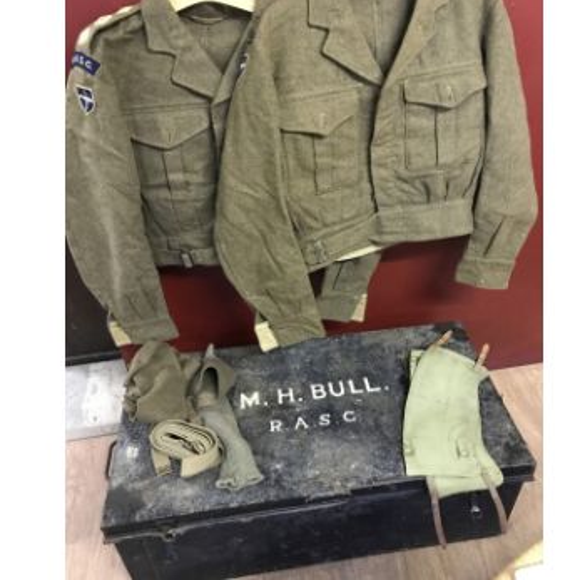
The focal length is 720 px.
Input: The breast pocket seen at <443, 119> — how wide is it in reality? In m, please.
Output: 0.145
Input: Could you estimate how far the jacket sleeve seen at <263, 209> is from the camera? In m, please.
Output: 1.246
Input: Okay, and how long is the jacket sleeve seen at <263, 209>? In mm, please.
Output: 545
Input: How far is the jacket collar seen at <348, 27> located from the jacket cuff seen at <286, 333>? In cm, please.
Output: 55.3
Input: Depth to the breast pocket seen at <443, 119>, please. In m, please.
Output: 1.269
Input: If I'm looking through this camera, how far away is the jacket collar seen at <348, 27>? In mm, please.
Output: 1203
